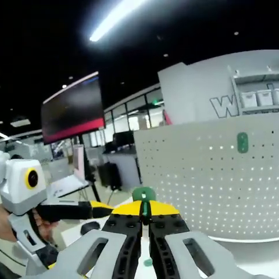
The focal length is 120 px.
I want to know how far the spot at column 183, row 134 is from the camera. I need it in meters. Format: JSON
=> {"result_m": 0.290}
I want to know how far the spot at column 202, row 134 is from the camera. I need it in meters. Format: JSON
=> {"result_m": 0.257}
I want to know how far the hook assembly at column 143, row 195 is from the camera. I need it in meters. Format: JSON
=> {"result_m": 0.119}
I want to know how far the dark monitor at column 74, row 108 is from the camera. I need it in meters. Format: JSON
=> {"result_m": 0.663}
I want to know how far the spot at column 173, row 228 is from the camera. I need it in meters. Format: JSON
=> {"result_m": 0.057}
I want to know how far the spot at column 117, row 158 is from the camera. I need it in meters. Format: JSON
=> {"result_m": 2.635}
